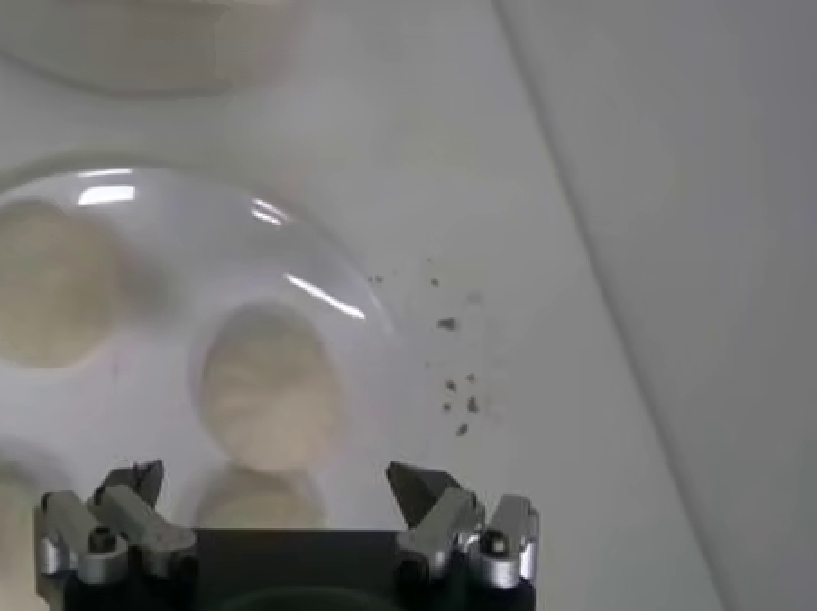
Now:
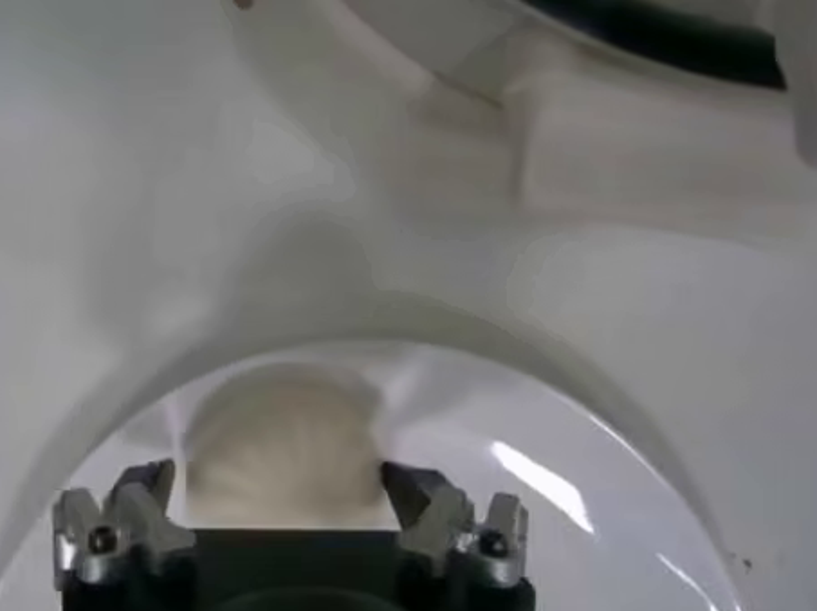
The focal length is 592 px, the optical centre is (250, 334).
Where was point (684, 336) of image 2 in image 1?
[319, 147]
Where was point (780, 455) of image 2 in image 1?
[395, 212]
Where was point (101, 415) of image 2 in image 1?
out of view
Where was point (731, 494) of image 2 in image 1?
[373, 243]
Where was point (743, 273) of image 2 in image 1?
[345, 103]
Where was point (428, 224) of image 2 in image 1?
[124, 95]
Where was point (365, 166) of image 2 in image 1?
[67, 59]
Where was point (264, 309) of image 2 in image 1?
[9, 171]
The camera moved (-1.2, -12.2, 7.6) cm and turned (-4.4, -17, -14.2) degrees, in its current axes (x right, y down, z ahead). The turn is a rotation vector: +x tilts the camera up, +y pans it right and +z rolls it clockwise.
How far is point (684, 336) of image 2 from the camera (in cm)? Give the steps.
In image 1: (319, 147)
Lens distortion: small
Without the rotation = (319, 147) rotated by (4.4, 17, 14.2) degrees = (570, 124)
Parallax in y = 124 - 336 = -212 px
Pixels from centre = 124 - 334 = -210 px
Depth = (focal length · move down - pixels from centre · move ahead) / parallax = (592 · (-12.2) - (-210) · 7.6) / (-212) = (-7222.4 - (-1596)) / (-212) = -5626.4 / (-212) = 26.5 cm
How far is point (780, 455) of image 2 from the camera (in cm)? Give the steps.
In image 1: (395, 212)
Lens distortion: small
Without the rotation = (395, 212) rotated by (4.4, 17, 14.2) degrees = (643, 213)
Parallax in y = 213 - 455 = -242 px
Pixels from centre = 213 - 334 = -121 px
Depth = (focal length · move down - pixels from centre · move ahead) / parallax = (592 · (-12.2) - (-121) · 7.6) / (-242) = (-7222.4 - (-919.6)) / (-242) = -6302.8 / (-242) = 26.0 cm
